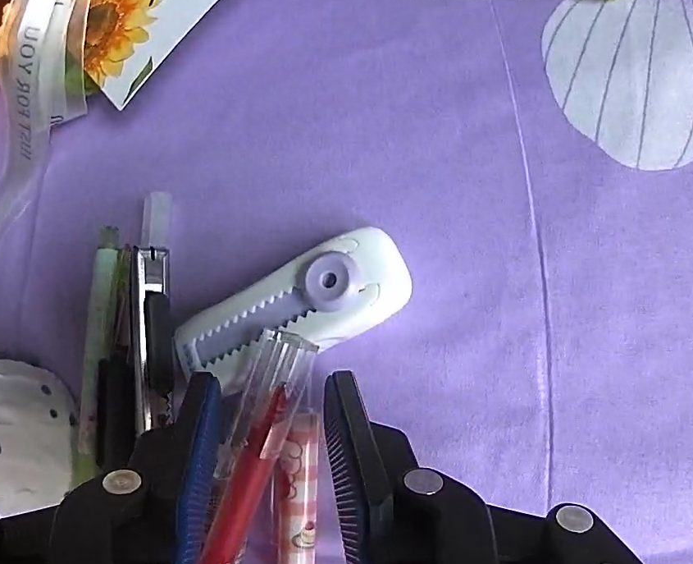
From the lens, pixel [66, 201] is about 19 centimeters away.
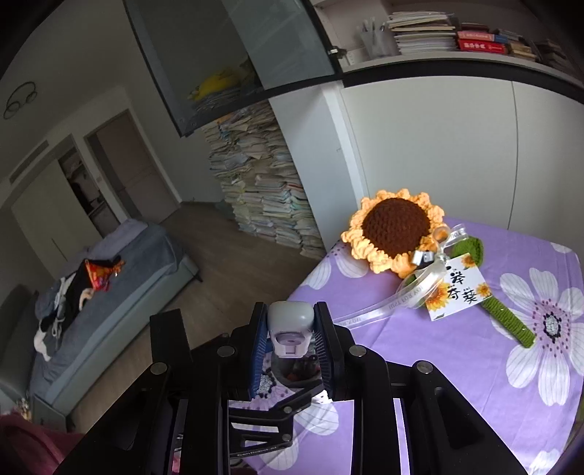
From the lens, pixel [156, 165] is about 307 centimeters away.
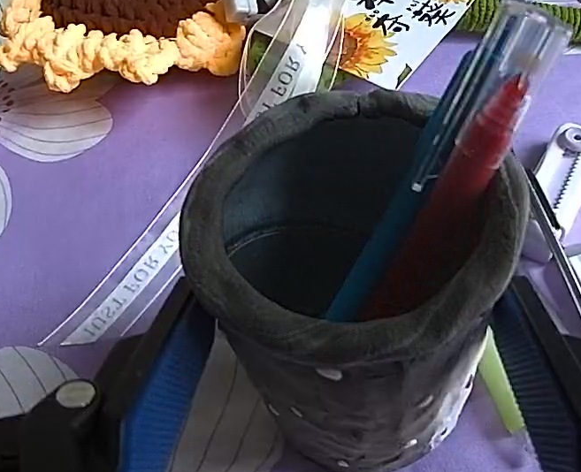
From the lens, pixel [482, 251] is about 10 centimeters away.
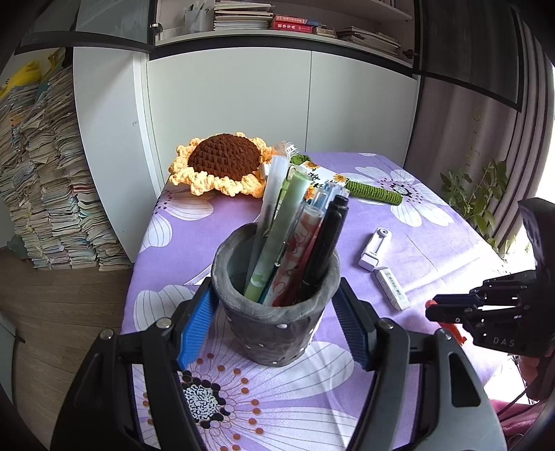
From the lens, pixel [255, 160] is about 35 centimeters away.
